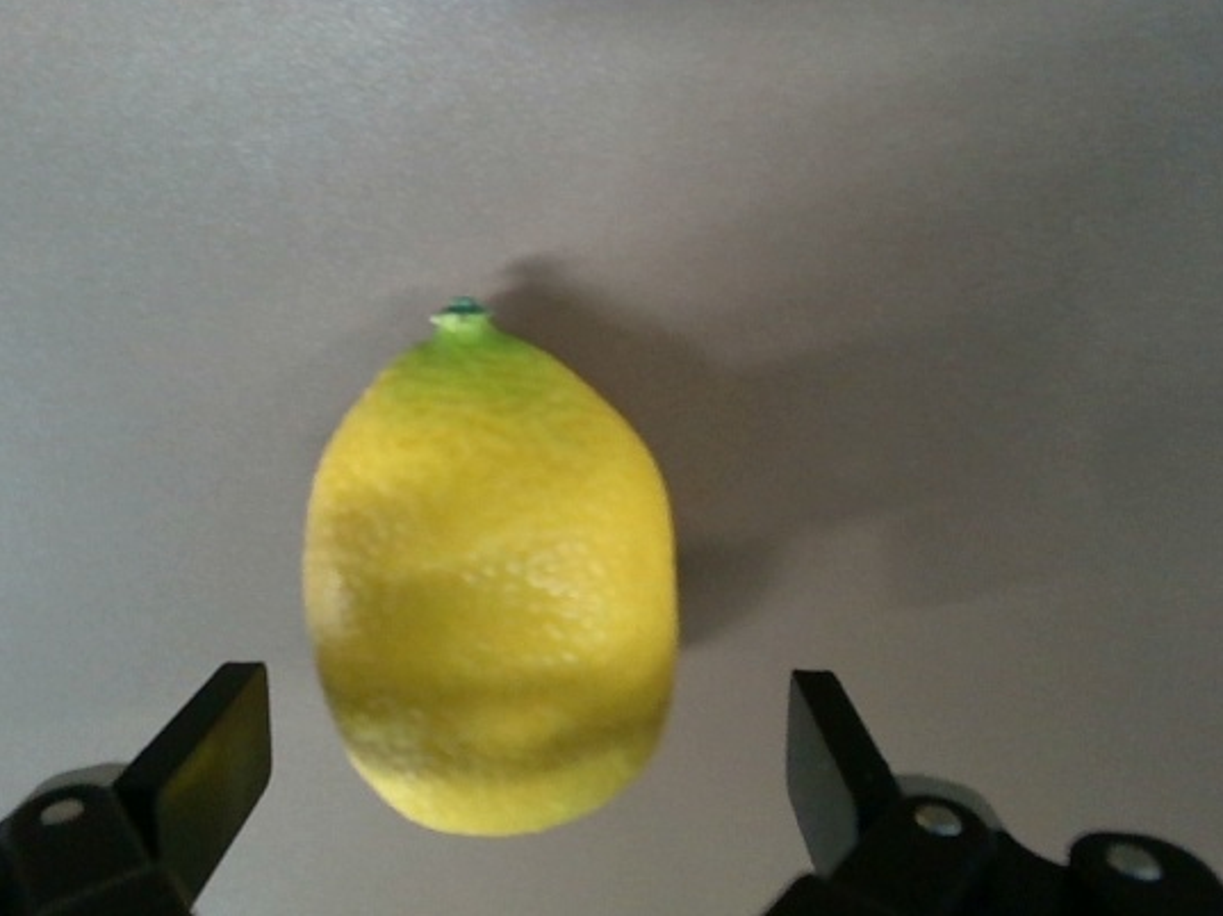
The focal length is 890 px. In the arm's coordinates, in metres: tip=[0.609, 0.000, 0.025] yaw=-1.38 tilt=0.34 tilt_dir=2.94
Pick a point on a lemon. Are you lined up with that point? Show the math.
Lemon: at (490, 538)
Where the gripper would land: (530, 712)
Gap right in the picture ≈ 0.000 m
Gap up in the picture ≈ 0.049 m
Picture right, in the arm's axes = (cos(yaw), sin(yaw)) = (cos(-1.38), sin(-1.38)) = (0.190, -0.982)
Picture up, in the arm's axes = (-sin(yaw), cos(yaw)) = (0.982, 0.190)
Move = gap right · picture right + gap up · picture up = 0.000 · (0.190, -0.982) + 0.049 · (0.982, 0.190) = (0.048, 0.009) m
Target = tip + move = (0.609, 0.000) + (0.048, 0.009) = (0.657, 0.009) m
Length of the move = √(0.048² + 0.009²) = 0.049 m
Lined up (within 0.02 m)? 0.049 ≥ 0.02, so no
